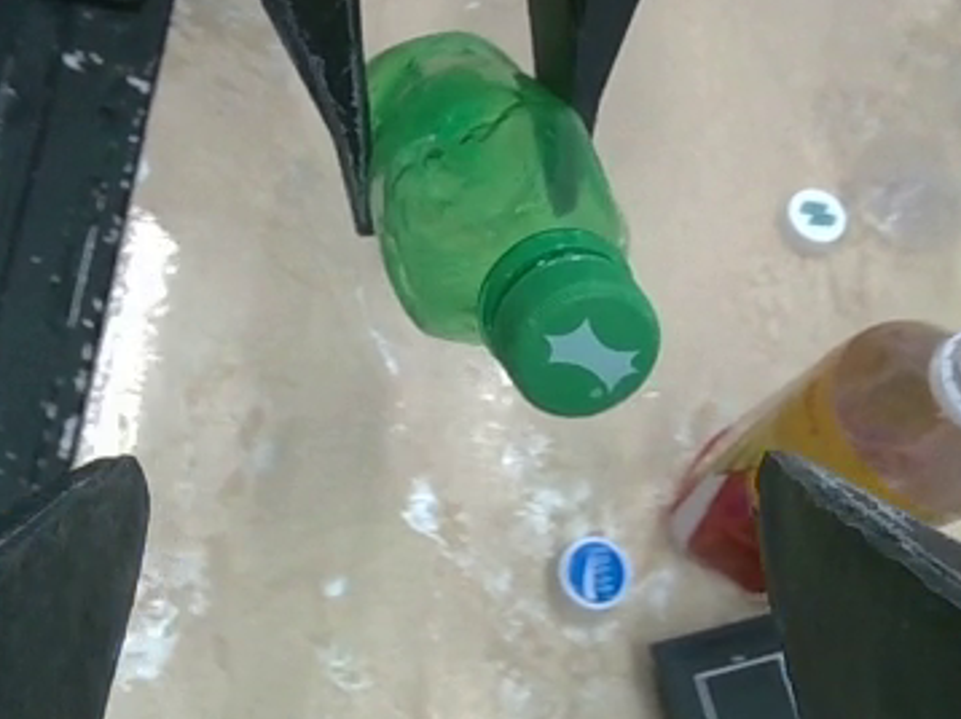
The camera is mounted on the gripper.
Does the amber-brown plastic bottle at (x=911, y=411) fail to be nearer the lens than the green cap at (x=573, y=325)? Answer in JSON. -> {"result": "yes"}
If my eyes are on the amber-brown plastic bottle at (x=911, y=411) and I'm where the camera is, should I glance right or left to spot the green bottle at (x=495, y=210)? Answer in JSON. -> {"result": "left"}
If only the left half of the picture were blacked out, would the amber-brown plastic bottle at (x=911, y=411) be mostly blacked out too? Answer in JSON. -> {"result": "no"}
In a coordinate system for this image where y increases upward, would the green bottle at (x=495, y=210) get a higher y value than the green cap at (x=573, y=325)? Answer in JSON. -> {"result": "yes"}
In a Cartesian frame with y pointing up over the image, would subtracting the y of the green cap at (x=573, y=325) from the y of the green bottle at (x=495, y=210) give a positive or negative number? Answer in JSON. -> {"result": "positive"}
